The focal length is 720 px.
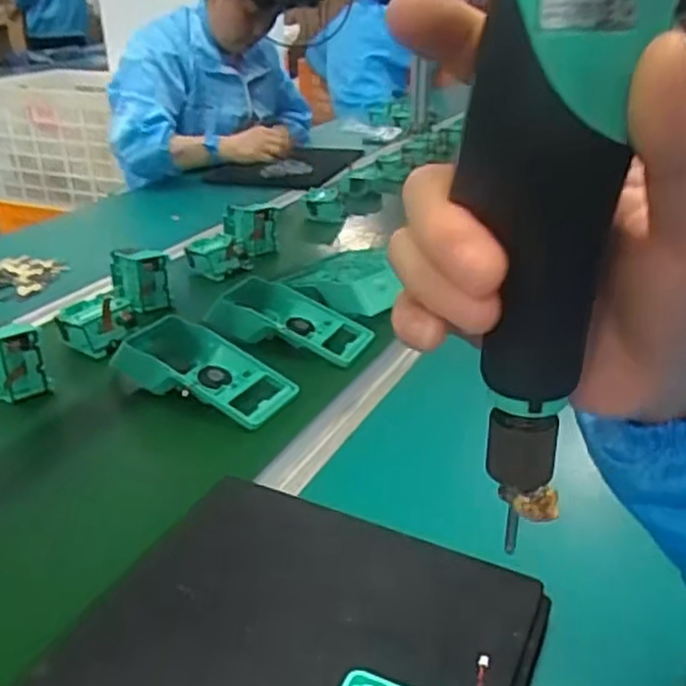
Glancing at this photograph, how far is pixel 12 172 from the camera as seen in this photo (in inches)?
92.69

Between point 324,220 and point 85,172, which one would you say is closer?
point 324,220

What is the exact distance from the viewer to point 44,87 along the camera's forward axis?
2.143m

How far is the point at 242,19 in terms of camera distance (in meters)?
1.447

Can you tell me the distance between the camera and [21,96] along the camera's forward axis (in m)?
2.142

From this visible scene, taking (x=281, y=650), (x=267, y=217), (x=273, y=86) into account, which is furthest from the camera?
(x=273, y=86)

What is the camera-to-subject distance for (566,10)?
0.554ft

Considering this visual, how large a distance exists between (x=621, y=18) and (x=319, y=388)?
2.024 ft

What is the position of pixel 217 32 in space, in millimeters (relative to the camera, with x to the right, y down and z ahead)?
(-270, -668, 1558)

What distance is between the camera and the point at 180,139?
1.364 meters

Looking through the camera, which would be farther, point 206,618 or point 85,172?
point 85,172

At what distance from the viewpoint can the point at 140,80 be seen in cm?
136.9

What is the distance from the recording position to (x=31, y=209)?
2410mm

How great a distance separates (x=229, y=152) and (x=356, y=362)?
0.756 metres

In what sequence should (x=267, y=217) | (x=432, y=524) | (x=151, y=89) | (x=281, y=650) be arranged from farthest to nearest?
1. (x=151, y=89)
2. (x=267, y=217)
3. (x=432, y=524)
4. (x=281, y=650)

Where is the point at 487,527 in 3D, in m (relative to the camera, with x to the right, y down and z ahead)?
(0.114, 0.144, 0.569)

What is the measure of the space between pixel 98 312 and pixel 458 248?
0.694 meters

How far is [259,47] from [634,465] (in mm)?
1512

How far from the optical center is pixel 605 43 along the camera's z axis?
0.171 metres

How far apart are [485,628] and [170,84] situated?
1268 millimetres

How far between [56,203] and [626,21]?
2478mm

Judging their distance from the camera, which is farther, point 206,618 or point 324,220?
point 324,220

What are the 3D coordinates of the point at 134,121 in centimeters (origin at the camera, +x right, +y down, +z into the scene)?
(-39.0, -41.4, 135.0)
